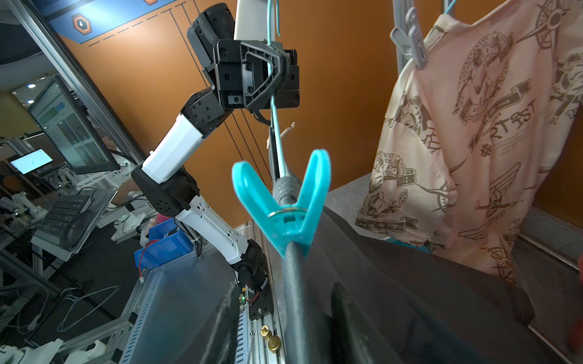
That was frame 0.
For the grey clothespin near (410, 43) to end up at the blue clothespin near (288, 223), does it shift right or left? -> left
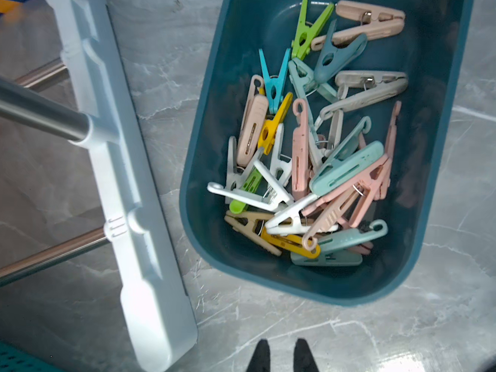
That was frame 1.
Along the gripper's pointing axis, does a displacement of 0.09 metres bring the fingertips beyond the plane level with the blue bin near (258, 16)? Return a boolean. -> false
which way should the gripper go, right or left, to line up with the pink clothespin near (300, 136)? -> right
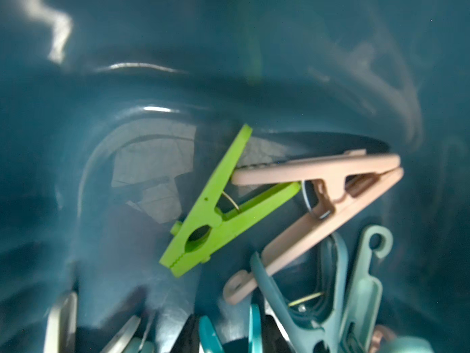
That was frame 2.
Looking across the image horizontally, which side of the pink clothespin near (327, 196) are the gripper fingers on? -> left
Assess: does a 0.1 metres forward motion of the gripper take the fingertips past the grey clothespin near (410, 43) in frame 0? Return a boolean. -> false
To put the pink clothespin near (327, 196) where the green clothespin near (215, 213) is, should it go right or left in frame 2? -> left
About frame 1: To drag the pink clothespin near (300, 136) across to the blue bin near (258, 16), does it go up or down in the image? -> up
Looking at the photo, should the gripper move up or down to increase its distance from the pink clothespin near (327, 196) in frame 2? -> down
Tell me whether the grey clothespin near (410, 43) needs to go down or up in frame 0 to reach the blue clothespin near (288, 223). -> down
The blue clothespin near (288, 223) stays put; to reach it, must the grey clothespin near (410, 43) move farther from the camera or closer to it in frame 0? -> closer
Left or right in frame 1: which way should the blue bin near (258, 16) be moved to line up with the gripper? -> right
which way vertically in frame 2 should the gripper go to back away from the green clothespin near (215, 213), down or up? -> down
